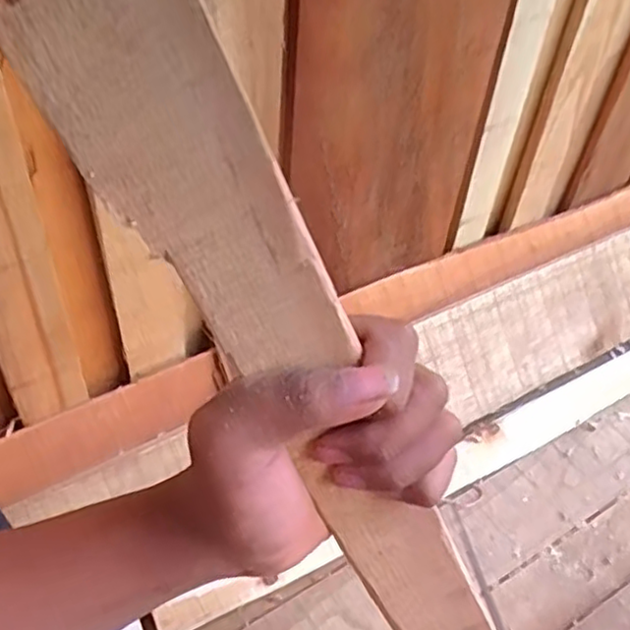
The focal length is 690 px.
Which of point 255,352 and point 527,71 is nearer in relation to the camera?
point 255,352

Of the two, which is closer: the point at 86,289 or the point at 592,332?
the point at 86,289

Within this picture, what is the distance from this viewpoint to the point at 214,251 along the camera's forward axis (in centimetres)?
21.3

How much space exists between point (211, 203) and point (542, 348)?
0.624 m

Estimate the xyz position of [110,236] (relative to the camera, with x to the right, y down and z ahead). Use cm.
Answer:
(-14.3, -5.3, 48.8)

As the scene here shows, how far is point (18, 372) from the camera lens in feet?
1.670

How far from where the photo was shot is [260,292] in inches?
8.80

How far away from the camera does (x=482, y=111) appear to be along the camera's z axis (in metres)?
0.666

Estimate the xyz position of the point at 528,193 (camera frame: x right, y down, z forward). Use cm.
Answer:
(23.5, -13.1, 79.8)

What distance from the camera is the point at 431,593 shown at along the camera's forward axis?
0.323 m

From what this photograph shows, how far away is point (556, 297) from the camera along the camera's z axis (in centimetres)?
77.7

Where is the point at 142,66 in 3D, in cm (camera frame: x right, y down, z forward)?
(-4.4, -6.1, 18.2)

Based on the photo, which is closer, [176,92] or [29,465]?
[176,92]

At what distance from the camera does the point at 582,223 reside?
0.872m

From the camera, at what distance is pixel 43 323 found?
49.7cm

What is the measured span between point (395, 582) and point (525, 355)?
1.588 ft

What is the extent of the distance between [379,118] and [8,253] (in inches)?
12.29

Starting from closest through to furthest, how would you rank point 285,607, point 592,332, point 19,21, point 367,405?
point 19,21, point 367,405, point 285,607, point 592,332

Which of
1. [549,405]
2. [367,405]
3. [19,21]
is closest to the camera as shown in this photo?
[19,21]

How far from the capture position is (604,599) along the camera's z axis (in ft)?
1.934

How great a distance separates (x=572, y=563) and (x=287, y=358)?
0.500 m

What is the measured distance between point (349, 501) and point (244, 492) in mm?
64

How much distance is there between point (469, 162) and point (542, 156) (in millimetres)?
120
